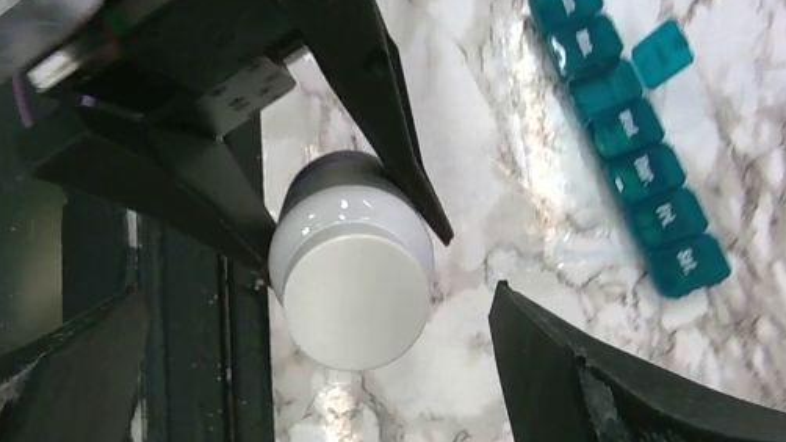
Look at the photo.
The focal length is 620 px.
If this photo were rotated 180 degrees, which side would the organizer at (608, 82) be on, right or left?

left

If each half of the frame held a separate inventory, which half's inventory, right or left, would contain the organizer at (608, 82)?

right

